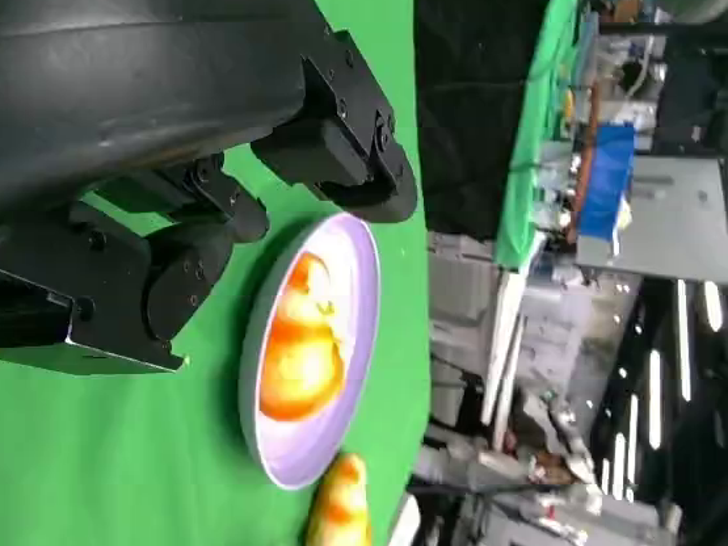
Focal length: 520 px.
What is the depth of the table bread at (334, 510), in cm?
47.5
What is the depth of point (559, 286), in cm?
691.9
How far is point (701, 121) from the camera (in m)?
2.044
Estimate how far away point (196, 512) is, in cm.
29.6
